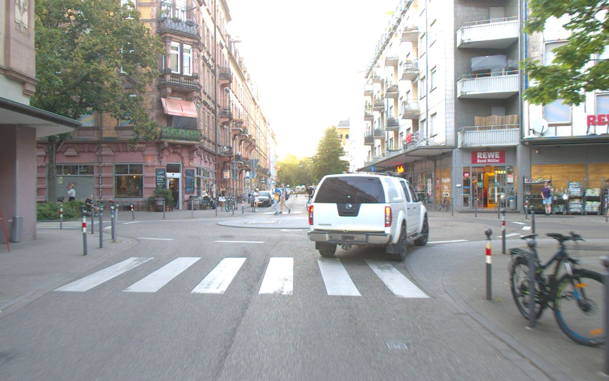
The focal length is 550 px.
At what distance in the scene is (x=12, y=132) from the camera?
14419 millimetres

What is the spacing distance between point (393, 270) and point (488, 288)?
2308 mm

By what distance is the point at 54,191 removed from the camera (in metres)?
31.9

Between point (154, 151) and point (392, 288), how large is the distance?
30.7 metres

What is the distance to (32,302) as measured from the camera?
729 centimetres

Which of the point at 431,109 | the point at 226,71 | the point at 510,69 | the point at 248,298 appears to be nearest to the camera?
the point at 248,298

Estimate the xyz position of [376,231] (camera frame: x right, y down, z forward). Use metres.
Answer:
(1.42, 0.77, 10.88)

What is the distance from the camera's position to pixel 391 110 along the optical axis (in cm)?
5164

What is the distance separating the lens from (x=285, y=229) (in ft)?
63.9

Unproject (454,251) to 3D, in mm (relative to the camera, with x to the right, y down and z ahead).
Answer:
(3556, 1372, 13167)

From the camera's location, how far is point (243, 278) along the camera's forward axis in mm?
9314

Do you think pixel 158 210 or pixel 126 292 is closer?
pixel 126 292

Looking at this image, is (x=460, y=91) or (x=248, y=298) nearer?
(x=248, y=298)

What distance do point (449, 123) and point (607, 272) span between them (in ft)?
91.0

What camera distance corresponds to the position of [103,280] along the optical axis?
894 cm

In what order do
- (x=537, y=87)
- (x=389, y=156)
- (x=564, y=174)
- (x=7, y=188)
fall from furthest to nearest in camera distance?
(x=389, y=156), (x=564, y=174), (x=7, y=188), (x=537, y=87)

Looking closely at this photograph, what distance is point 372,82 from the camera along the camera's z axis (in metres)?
65.2

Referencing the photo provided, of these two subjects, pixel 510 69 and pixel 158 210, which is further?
pixel 158 210

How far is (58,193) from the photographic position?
32144mm

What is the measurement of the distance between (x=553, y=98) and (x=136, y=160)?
101ft

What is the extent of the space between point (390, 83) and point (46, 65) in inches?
1362

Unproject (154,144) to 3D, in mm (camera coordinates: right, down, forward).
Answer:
(-9960, -2946, 36896)

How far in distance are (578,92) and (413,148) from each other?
22.2 m
